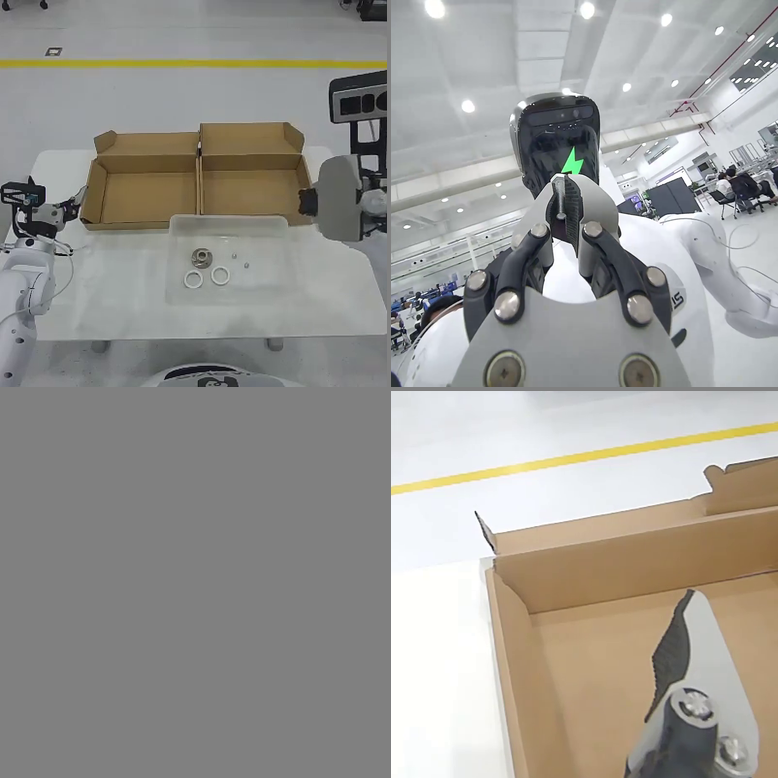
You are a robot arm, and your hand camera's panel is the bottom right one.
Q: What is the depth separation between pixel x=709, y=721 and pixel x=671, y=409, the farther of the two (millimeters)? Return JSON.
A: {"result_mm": 2526}
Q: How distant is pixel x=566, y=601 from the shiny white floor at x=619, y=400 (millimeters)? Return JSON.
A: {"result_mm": 2650}
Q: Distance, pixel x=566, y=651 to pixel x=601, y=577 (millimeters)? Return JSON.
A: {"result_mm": 85}
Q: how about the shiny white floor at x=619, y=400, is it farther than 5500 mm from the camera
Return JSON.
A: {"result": false}
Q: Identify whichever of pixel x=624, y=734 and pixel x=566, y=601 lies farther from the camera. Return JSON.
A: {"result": "pixel x=566, y=601"}
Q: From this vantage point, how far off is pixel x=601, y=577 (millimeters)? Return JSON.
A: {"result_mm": 412}
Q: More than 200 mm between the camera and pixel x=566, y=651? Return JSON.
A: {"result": true}
